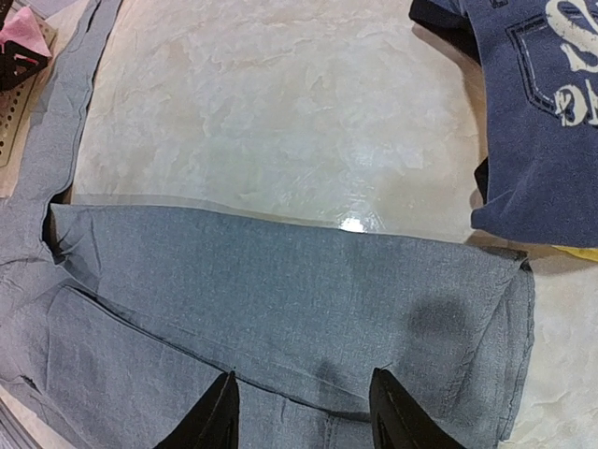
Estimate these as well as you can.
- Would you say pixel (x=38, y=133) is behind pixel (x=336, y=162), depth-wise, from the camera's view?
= yes
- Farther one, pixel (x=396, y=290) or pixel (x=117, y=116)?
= pixel (x=117, y=116)
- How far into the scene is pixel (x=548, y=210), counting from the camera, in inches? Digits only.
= 3.8
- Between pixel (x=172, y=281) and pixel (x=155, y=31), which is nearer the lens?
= pixel (x=172, y=281)
